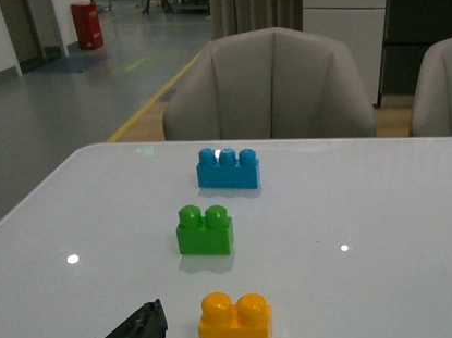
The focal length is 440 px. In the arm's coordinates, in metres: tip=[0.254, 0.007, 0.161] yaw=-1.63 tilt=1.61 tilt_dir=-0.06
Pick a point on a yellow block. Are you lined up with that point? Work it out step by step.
Yellow block: pixel (234, 325)
Spot straight below the gripper: below the picture
Error right in the picture ≈ -0.048 m
Error up in the picture ≈ 0.212 m
Picture right, in the arm's axes = (cos(yaw), sin(yaw)) = (cos(-1.63), sin(-1.63)) = (-0.059, -0.998)
Picture up, in the arm's axes = (-sin(yaw), cos(yaw)) = (0.998, -0.059)
Move = error right × picture right + error up × picture up = -0.048 × (-0.059, -0.998) + 0.212 × (0.998, -0.059) = (0.214, 0.035) m
Target = tip + move = (0.254, 0.007) + (0.214, 0.035) = (0.468, 0.042) m
Distance to move = √(0.214² + 0.035²) = 0.217 m
Lined up (within 0.02 m)? 0.217 ≥ 0.02, so no
